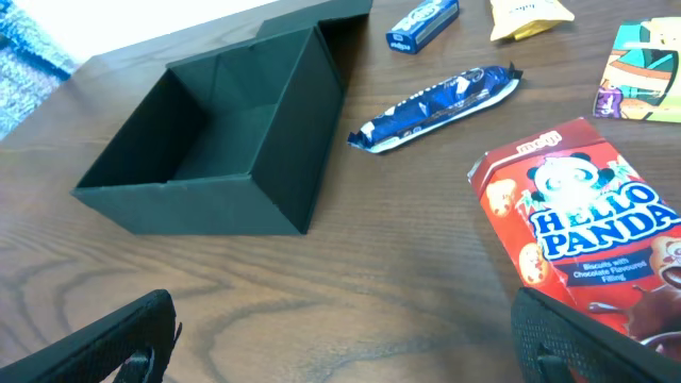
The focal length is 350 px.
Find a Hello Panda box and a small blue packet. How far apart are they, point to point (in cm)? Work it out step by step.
Hello Panda box: pixel (585, 222), depth ≈ 16.5 cm
Small blue packet: pixel (469, 92), depth ≈ 27.6 cm
Difference in the image plane ≈ 9.5 cm
Depth difference = 27.6 - 16.5 = 11.1 cm
Distance = √(difference in the image plane² + depth difference²) = √(9.5² + 11.1²) = 14.6 cm
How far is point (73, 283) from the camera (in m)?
0.35
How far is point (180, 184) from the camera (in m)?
0.25
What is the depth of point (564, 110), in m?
0.26
